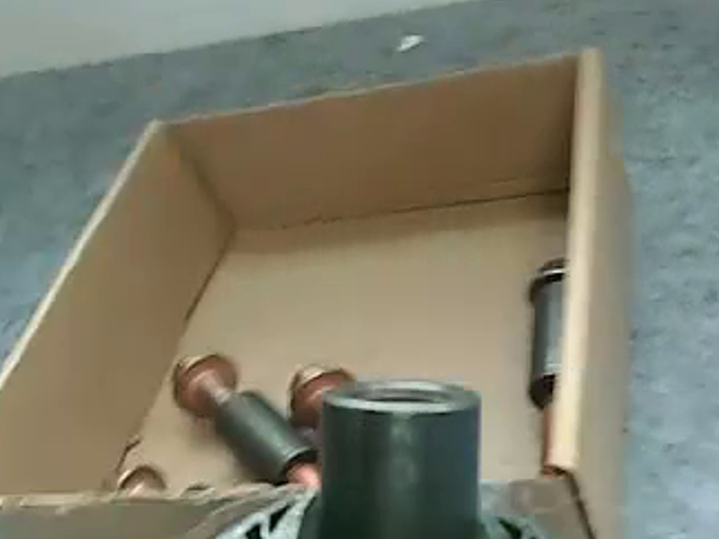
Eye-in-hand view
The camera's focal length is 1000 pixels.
Operator: Does the cardboard box or the copper bolt seen at (203,382) sit farther from the camera?
[1] the cardboard box
[2] the copper bolt
Robot: [1] the cardboard box
Operator: gripper aperture needed for the copper bolt seen at (203,382)?
Robot: 1.8 centimeters
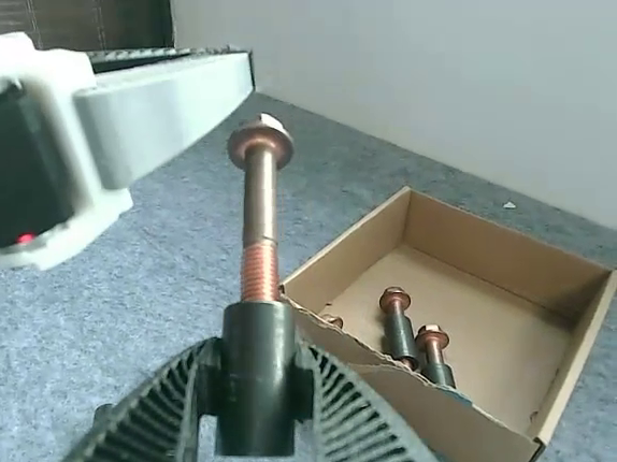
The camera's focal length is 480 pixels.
Operator: gripper aperture needed for the bolt seen at (431,338)?
Robot: 1.9 centimeters
